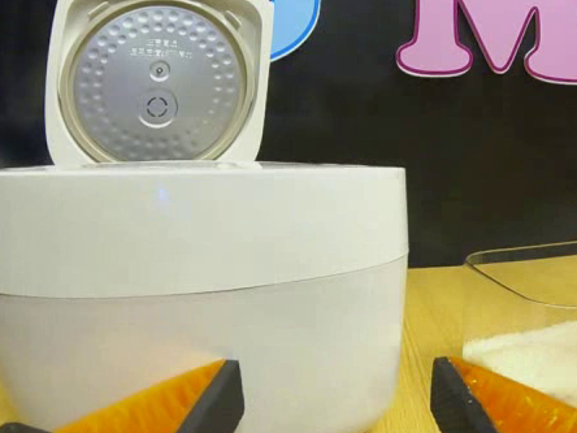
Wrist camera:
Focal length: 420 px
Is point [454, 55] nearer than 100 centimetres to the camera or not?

yep

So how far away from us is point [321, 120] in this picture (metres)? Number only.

0.572

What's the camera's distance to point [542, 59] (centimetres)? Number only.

49.5

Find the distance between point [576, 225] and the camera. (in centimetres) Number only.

60.3

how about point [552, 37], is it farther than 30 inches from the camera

nope

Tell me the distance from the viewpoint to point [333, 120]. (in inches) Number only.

22.5

